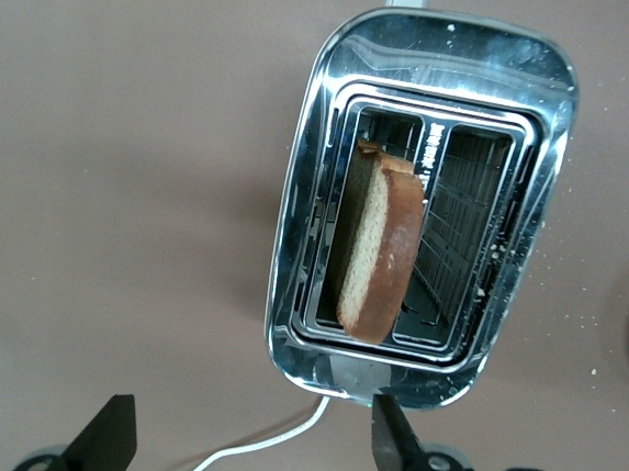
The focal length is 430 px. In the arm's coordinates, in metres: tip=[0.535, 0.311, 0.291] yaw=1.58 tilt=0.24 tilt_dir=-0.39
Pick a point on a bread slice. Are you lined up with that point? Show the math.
Bread slice: at (381, 213)
Going straight down, the gripper lands at: (281, 288)
Error right in the picture ~ 0.056 m
Error up in the picture ~ 0.056 m
Picture right, in the arm's axes = (cos(yaw), sin(yaw)) = (cos(1.58), sin(1.58)) = (-0.009, 1.000)
Picture up, in the arm's axes = (-sin(yaw), cos(yaw)) = (-1.000, -0.009)
Move = error right * picture right + error up * picture up = 0.056 * (-0.009, 1.000) + 0.056 * (-1.000, -0.009) = (-0.057, 0.055) m
Target = tip + move = (0.535, 0.311) + (-0.057, 0.055) = (0.478, 0.366) m
Length of the move = sqrt((-0.057)**2 + 0.055**2) = 0.079 m
Lined up (within 0.02 m)? 0.079 >= 0.02, so no
